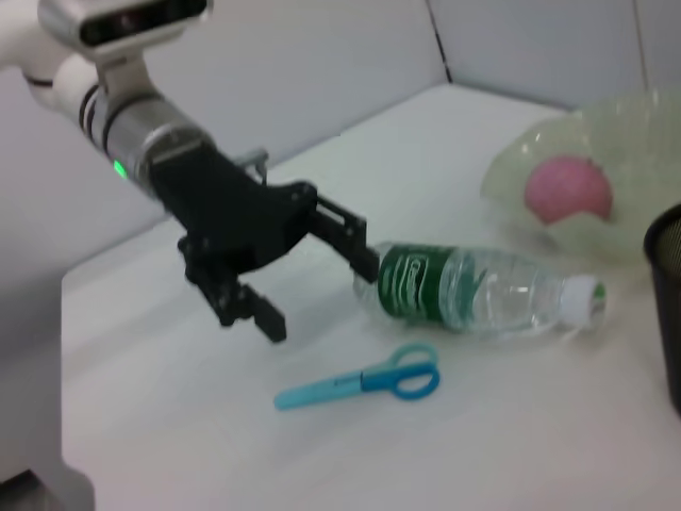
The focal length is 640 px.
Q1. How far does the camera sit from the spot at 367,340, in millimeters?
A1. The depth is 498 millimeters.

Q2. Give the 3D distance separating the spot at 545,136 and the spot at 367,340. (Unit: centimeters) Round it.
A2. About 25 centimeters.

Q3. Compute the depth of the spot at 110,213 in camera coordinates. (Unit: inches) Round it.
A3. The depth is 32 inches.

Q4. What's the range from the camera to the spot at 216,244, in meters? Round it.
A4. It's about 0.36 meters away.

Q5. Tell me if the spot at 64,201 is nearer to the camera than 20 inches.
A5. nope

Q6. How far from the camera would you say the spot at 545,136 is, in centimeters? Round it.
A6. 57 centimeters, roughly.

